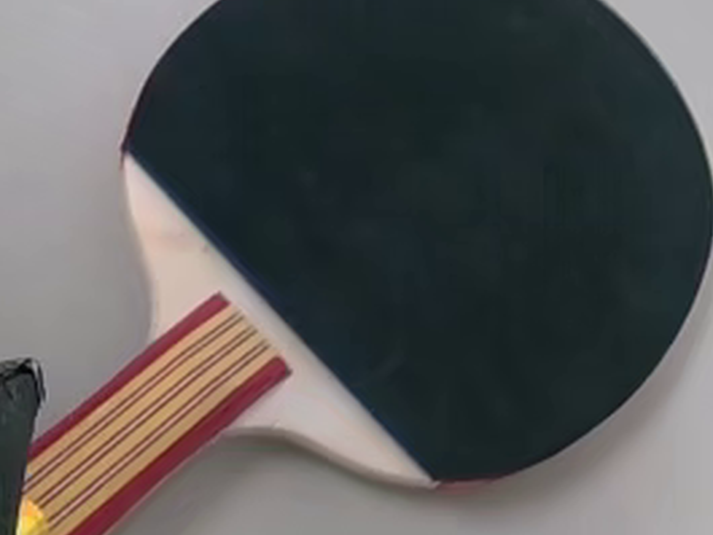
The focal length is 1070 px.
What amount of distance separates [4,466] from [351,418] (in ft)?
0.475

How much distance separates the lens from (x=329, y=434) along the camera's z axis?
230 millimetres

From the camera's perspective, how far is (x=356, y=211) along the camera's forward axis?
254 millimetres

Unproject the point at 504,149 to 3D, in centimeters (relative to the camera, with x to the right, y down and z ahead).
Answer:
(3.7, -3.0, 27.3)

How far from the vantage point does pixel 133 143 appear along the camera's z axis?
0.248 m

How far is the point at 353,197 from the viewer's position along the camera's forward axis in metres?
0.256

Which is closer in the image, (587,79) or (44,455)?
(44,455)

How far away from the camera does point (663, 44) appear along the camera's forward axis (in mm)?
320

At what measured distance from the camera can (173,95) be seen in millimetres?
255

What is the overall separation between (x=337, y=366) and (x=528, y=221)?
64 millimetres

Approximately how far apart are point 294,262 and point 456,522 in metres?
0.069

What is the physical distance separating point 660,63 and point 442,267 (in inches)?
3.76

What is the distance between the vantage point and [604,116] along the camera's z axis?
28.6 cm

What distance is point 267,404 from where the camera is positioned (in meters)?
0.227

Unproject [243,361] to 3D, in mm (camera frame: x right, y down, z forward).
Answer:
(-24, 20, 226)

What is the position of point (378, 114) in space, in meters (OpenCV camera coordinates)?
(0.005, -0.038, 0.267)

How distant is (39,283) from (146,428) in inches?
2.28

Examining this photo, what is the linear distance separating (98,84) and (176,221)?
0.176 ft

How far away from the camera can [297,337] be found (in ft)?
0.778
